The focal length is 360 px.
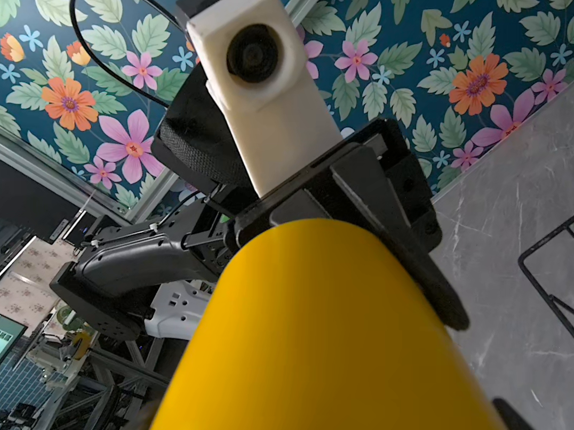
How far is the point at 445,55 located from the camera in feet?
1.889

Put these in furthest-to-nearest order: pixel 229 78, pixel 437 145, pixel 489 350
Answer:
1. pixel 437 145
2. pixel 489 350
3. pixel 229 78

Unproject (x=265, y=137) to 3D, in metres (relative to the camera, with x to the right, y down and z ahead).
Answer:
(-0.008, -0.032, 0.158)

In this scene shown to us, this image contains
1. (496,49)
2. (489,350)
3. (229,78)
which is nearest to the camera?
(229,78)

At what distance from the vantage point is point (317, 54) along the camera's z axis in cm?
59.3

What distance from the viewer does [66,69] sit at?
645mm

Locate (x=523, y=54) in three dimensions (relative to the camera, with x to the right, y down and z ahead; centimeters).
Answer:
(39.3, -24.9, 56.5)

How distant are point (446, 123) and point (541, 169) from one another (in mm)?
186

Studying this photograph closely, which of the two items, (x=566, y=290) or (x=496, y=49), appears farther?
(x=496, y=49)

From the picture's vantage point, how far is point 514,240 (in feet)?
1.547

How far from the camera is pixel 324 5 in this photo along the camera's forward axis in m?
0.554

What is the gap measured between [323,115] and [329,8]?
470 millimetres

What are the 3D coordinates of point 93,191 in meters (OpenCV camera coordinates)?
(-0.387, -0.045, 0.762)

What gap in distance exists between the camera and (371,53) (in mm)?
584

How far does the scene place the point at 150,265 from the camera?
34.8 centimetres

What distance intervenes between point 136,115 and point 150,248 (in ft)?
1.396

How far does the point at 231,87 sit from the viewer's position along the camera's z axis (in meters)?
0.139

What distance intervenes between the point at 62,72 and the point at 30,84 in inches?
2.58

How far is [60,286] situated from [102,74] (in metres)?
0.388

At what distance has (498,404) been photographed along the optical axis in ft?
0.279

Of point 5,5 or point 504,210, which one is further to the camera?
point 5,5

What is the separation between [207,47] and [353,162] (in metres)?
0.071

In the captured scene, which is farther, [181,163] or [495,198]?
[495,198]
